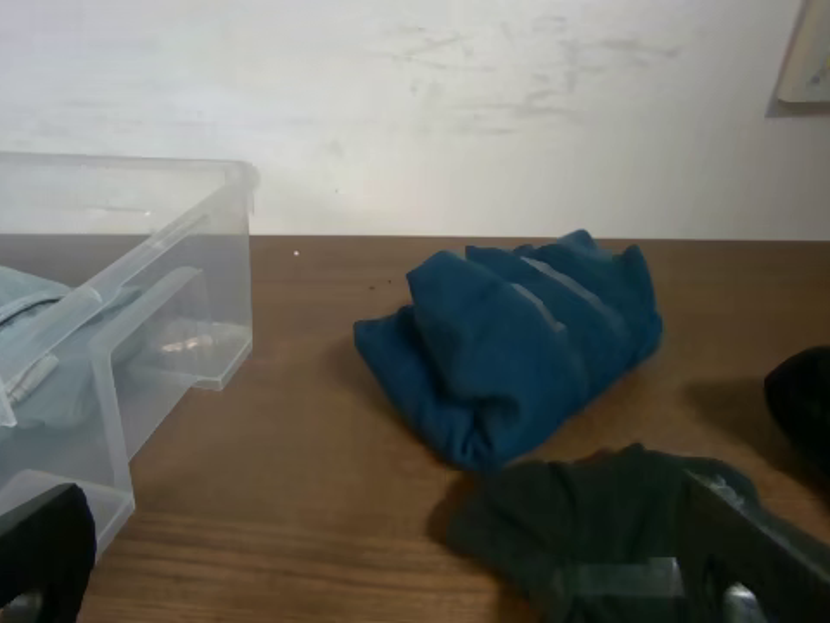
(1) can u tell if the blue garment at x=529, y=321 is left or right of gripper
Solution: right
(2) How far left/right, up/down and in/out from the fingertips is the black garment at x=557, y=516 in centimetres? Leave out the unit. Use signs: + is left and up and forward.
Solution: (-9, -12, 12)
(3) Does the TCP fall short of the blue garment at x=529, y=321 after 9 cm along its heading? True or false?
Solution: true
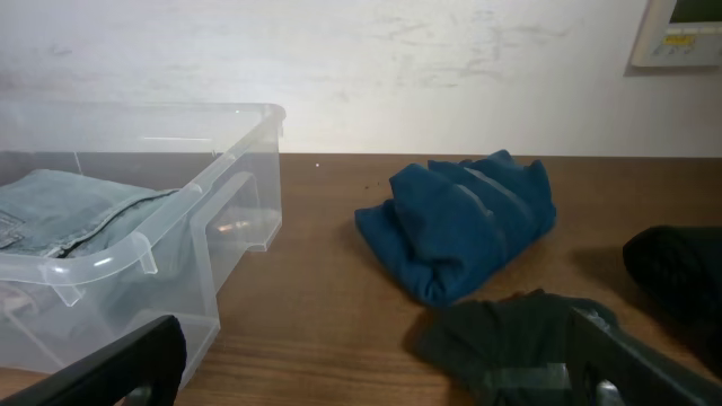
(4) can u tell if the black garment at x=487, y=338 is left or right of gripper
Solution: right
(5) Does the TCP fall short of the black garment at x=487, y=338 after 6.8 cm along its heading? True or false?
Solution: true
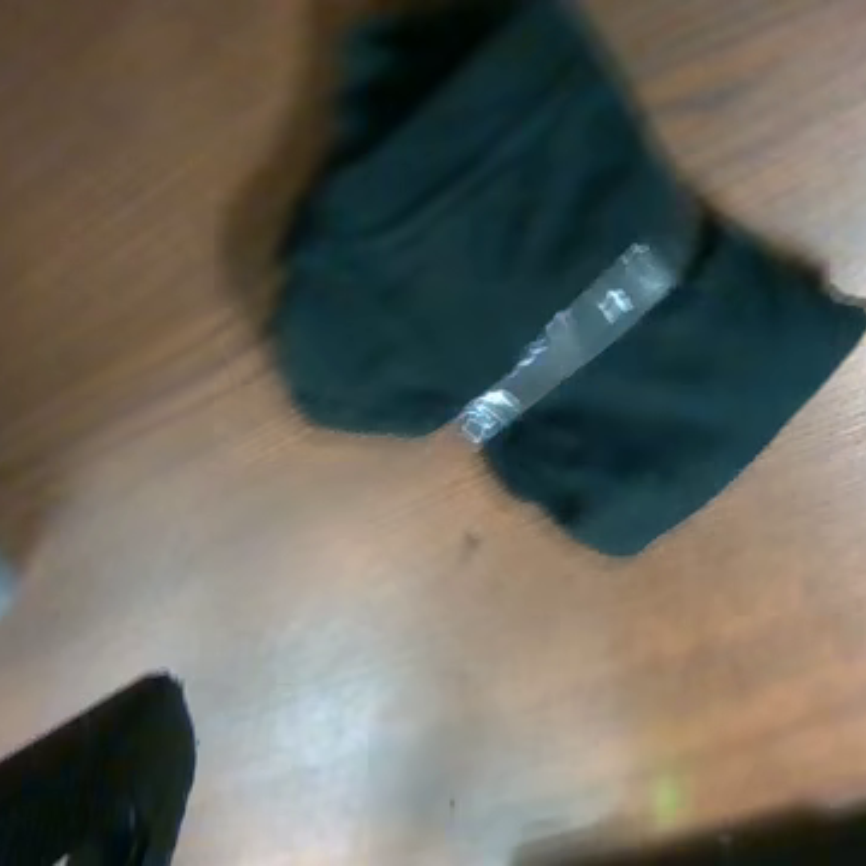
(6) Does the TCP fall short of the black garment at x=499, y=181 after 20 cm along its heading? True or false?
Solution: false
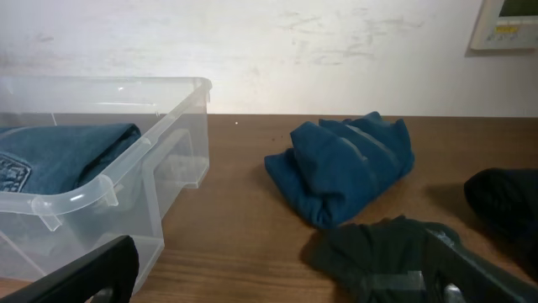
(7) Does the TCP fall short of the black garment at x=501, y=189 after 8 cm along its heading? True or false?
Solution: true
